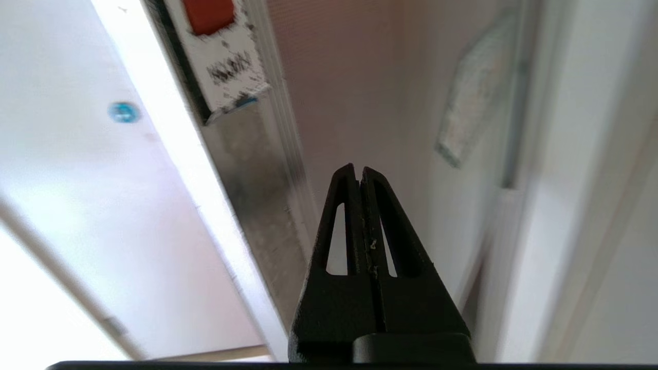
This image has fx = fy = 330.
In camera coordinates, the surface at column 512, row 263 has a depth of 799 mm.
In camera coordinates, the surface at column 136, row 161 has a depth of 841 mm.
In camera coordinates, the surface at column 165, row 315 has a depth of 1178 mm.
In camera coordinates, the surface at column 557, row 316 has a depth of 671 mm.
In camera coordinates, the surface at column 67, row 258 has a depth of 1005 mm.
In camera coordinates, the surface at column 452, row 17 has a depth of 604 mm.
